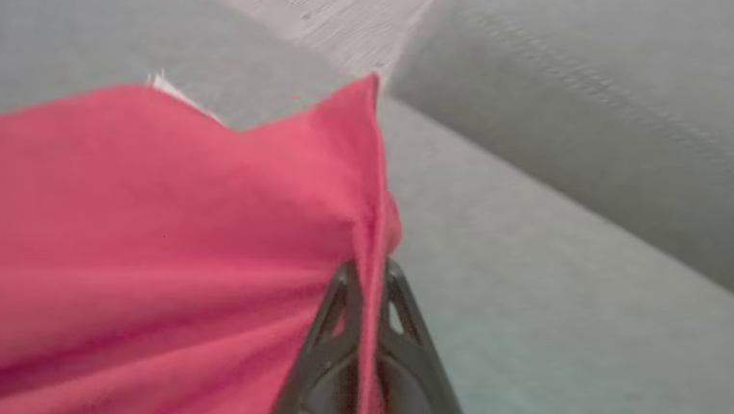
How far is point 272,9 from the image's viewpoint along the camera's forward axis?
85.2 cm

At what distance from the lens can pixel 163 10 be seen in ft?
0.76

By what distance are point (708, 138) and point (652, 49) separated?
0.209 ft

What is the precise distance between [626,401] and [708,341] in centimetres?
4.5

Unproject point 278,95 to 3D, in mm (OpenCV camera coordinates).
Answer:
(-38, -47, 206)

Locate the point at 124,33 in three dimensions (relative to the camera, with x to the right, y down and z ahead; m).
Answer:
(-0.110, -0.079, 0.217)

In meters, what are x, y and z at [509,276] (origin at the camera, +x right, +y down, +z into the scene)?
(0.050, 0.024, 0.165)

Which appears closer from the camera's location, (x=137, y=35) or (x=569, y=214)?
(x=569, y=214)

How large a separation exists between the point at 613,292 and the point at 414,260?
0.07m

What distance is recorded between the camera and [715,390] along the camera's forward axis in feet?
0.49

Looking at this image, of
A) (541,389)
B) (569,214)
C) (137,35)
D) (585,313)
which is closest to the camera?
(541,389)

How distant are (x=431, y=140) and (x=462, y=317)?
0.08 meters

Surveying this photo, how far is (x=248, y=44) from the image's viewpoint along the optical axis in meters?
0.23

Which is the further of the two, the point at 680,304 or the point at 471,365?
the point at 680,304

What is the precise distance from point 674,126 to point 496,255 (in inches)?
6.72

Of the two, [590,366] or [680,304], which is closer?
[590,366]

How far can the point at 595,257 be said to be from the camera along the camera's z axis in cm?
17.8

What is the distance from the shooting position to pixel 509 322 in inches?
6.06

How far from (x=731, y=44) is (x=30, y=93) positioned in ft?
1.27

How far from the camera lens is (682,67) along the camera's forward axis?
0.944 ft

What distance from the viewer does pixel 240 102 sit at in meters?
0.20

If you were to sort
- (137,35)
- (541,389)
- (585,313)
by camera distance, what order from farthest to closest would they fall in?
(137,35), (585,313), (541,389)

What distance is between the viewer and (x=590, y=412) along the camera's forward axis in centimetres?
13.9
